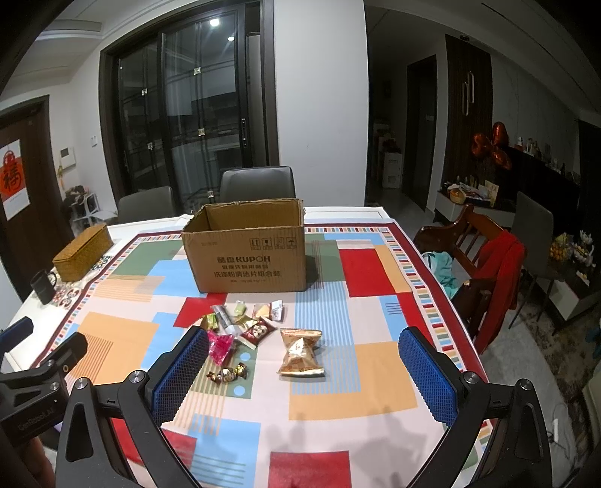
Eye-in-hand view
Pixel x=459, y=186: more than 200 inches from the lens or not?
No.

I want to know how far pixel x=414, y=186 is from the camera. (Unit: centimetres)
Roughly 302.8 centimetres.

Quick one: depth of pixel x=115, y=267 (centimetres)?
Depth: 56.5 centimetres.

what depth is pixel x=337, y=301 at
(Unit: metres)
About 0.445 metres from the camera.

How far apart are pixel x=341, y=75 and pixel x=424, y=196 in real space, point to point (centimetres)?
Approximately 208.0 centimetres.

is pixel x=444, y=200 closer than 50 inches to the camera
No.

